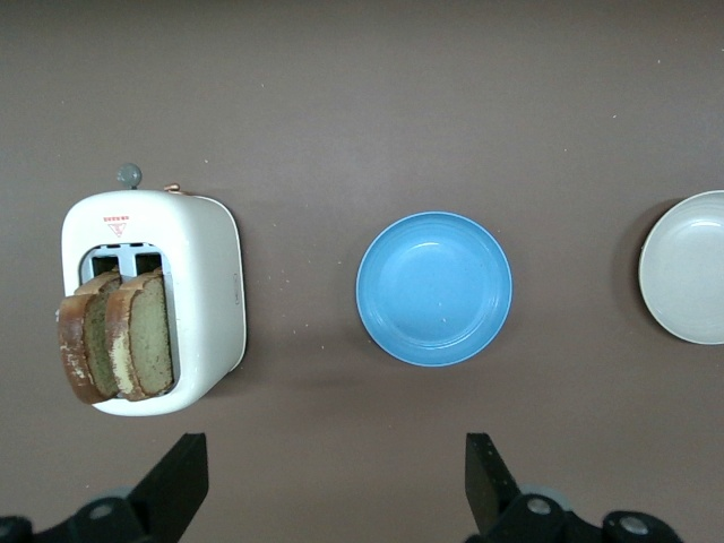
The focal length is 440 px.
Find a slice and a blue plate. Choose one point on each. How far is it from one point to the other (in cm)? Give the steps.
Slice: at (82, 316), depth ≈ 35.7 cm
Blue plate: at (433, 277), depth ≈ 57.3 cm
Difference across the image ≈ 32.3 cm
Depth difference = 57.3 - 35.7 = 21.6 cm
Total distance = √(difference across the image² + depth difference²) = √(32.3² + 21.6²) = 38.9 cm
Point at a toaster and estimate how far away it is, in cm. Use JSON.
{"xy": [172, 231], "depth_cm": 41.4}
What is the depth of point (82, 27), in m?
0.545
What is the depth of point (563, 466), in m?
0.605
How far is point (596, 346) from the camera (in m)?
0.589
